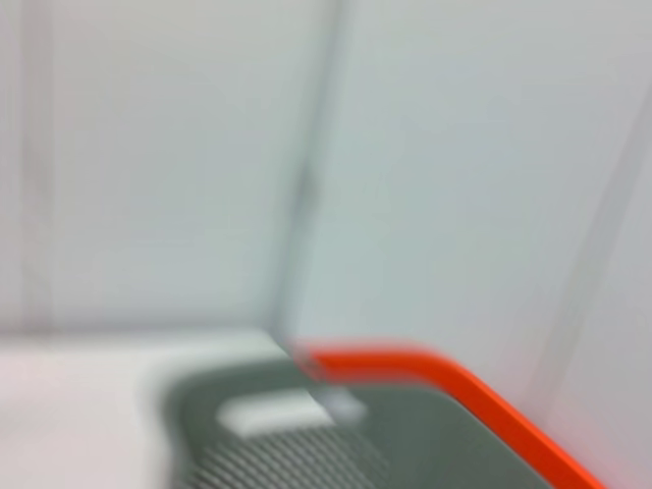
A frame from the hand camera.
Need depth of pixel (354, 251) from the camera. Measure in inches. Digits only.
27.6
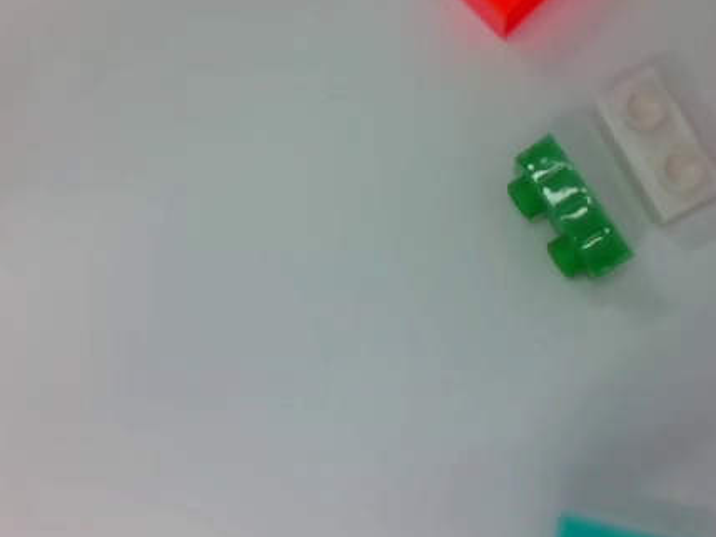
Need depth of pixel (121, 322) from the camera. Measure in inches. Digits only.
9.2
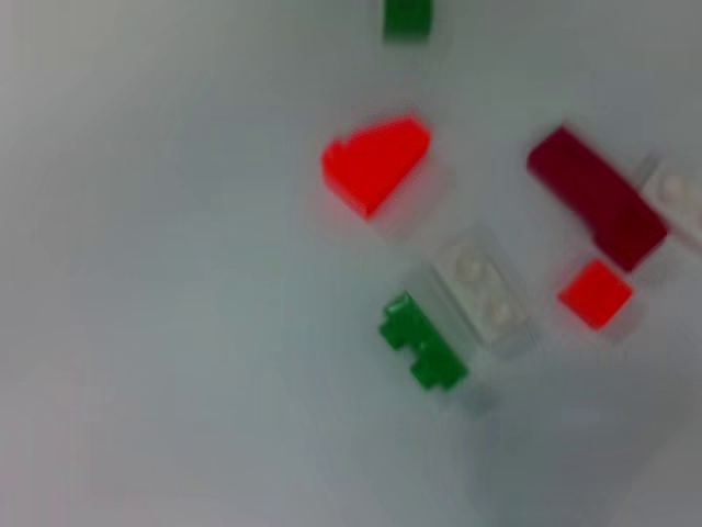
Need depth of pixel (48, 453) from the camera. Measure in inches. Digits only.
8.3
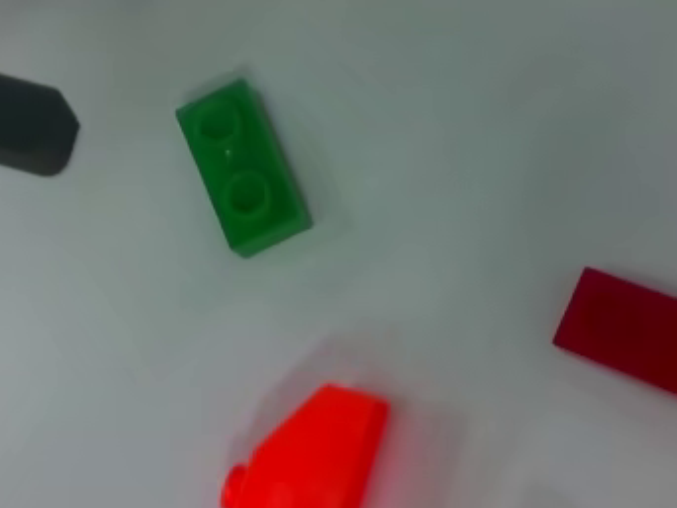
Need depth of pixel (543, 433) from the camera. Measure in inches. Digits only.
8.6
